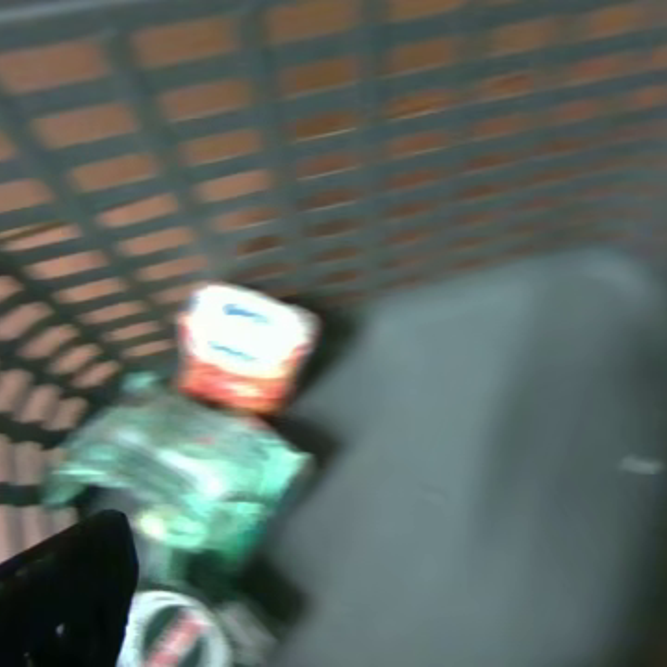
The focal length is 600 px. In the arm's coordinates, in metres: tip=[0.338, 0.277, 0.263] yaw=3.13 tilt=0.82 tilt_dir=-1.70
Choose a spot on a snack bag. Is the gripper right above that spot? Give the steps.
Snack bag: pixel (249, 334)
Going straight down, the gripper lands at: (362, 554)
Error right in the picture: about -0.060 m
Error up in the picture: about 0.098 m
Picture right, in the arm's axes = (cos(yaw), sin(yaw)) = (cos(3.13), sin(3.13)) = (-1.000, 0.012)
Picture up, in the arm's axes = (-sin(yaw), cos(yaw)) = (-0.012, -1.000)
Move = error right * picture right + error up * picture up = -0.060 * (-1.000, 0.012) + 0.098 * (-0.012, -1.000) = (0.059, -0.099) m
Target = tip + move = (0.338, 0.277) + (0.059, -0.099) = (0.397, 0.178) m
Distance to move = sqrt(0.059^2 + (-0.099)^2) = 0.115 m
Lined up (within 0.02 m)? 0.115 >= 0.02, so no
